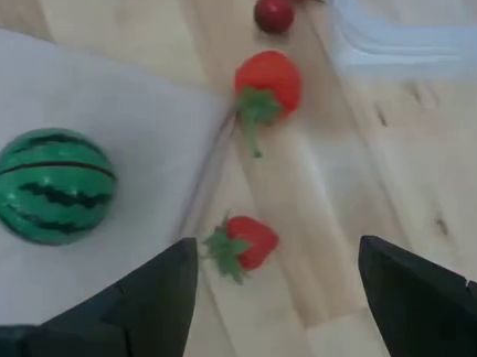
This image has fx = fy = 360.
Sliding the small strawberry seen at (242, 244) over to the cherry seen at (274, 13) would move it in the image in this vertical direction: up.
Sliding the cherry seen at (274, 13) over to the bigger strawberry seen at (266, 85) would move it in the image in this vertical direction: down.
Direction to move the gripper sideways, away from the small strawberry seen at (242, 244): right.
